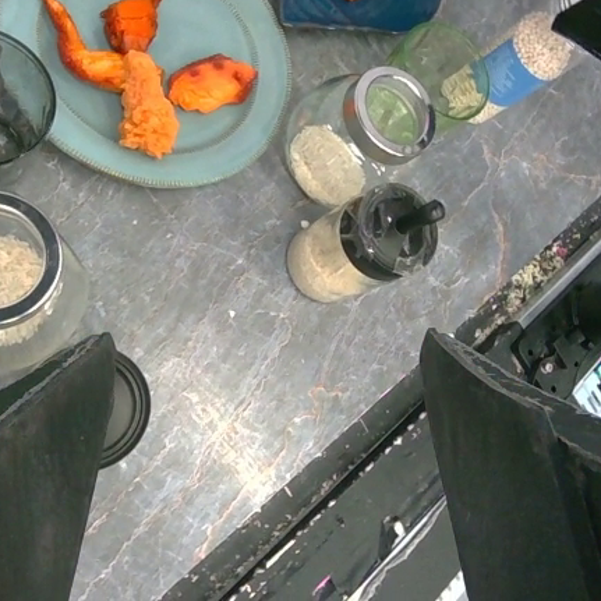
With the camera turned upside down around its lens axis, which side of the black lid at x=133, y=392 would the bead jar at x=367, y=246 be on, left or right?
a) left
b) right
Answer:
a
Which side edge, right or left, could the black lid reach with the shorter sideways trip?
a) right
b) left
Answer:
b
